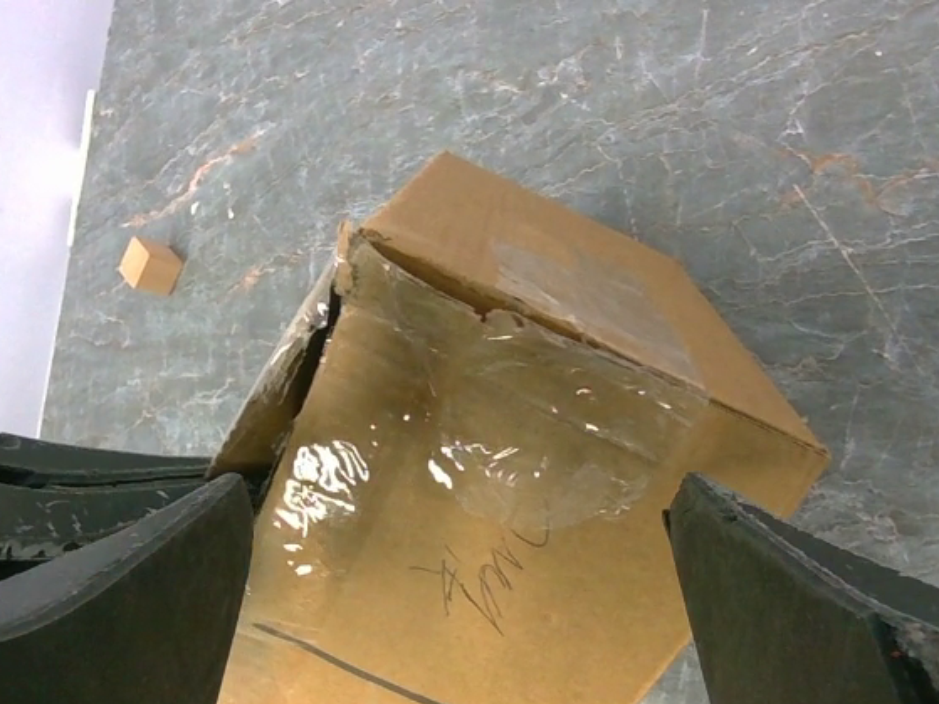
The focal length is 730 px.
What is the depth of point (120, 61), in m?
0.634
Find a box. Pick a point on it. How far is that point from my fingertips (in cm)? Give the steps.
Where the fingertips would meet: at (460, 487), depth ≈ 15.0 cm
Box: at (509, 377), depth ≈ 15.4 cm
Forward = object depth - fingertip depth = 15.4 - 15.0 = 0.4 cm
Right of the fingertips ≈ 1.0 cm
Down from the fingertips ≈ -2.3 cm
Distance = sqrt(forward^2 + right^2 + down^2) = sqrt(0.4^2 + 1.0^2 + (-2.3)^2) = 2.5 cm
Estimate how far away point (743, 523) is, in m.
0.113
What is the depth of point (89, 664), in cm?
8.5
